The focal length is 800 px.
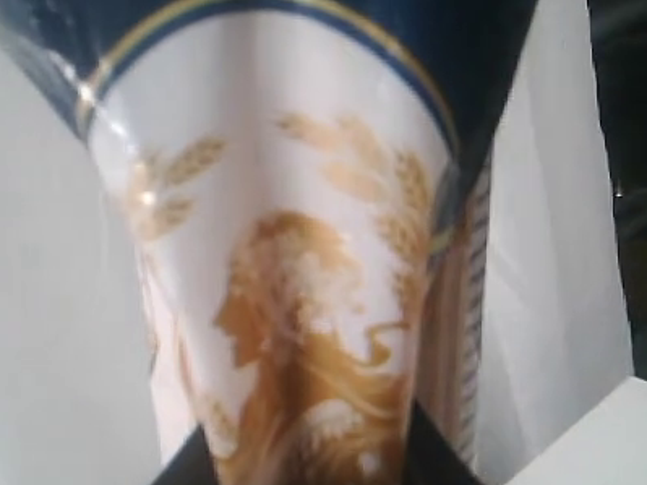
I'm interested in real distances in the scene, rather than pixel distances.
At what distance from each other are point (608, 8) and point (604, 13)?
0.053 ft

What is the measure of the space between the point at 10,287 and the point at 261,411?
0.42 metres

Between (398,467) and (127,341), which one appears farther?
(127,341)

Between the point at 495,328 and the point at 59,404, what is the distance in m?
0.42

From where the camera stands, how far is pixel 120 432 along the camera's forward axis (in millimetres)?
540

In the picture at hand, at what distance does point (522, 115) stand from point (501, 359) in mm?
235

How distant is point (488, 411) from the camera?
0.79 m

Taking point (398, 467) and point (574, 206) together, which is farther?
point (574, 206)

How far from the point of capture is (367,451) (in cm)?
8.9

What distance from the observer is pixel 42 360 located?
493 millimetres

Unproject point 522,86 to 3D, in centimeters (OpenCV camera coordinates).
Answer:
(17.5, -13.7, 70.6)

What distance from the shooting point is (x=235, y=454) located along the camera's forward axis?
8.8cm

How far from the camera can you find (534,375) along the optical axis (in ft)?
2.68

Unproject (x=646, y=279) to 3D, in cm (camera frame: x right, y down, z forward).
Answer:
(93.7, 10.8, 236.1)

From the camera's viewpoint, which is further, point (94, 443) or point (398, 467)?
point (94, 443)

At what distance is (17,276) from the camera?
1.538ft

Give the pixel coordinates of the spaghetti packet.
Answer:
[307,253]

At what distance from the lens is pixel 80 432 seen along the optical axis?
0.52 m
